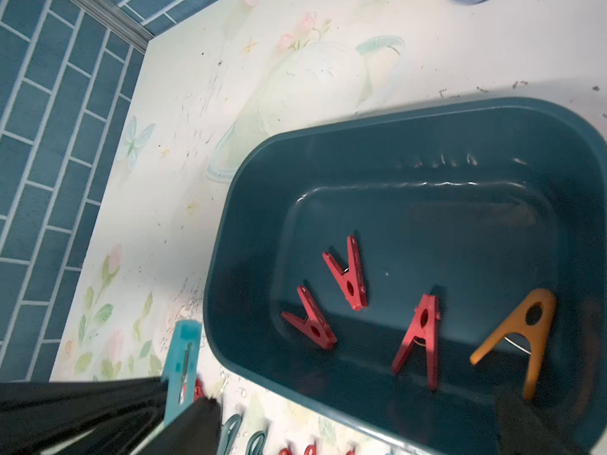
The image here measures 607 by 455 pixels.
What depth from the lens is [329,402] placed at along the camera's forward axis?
15.7 cm

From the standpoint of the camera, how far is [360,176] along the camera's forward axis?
0.249 meters

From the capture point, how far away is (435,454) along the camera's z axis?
0.114 meters

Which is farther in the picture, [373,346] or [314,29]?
[314,29]

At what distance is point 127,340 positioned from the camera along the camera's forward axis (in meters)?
0.427

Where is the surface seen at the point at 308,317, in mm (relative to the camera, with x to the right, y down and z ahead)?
(6, 70, 237)

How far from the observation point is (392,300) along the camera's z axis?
20.7 cm

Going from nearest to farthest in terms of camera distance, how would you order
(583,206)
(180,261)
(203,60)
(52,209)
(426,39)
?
(583,206) < (426,39) < (180,261) < (203,60) < (52,209)

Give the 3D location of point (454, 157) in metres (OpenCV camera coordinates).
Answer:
(0.106, -0.046, 0.188)

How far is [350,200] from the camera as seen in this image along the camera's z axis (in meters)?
0.255

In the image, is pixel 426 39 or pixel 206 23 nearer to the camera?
pixel 426 39

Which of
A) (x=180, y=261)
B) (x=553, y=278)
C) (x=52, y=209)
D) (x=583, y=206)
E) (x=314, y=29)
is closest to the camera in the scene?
(x=583, y=206)

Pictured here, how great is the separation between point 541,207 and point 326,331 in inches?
6.80

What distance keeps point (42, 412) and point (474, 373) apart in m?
0.210

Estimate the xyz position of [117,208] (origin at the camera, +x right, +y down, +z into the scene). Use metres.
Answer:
(-0.313, -0.029, 0.555)

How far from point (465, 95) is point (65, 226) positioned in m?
0.694

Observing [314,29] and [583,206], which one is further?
[314,29]

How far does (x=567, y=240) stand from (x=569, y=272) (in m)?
0.019

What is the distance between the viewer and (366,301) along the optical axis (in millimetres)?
218

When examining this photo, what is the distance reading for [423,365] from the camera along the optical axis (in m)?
0.181

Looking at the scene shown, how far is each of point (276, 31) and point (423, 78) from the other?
240 mm

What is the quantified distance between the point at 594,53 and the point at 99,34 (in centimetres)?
78.0

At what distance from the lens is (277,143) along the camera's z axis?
237mm
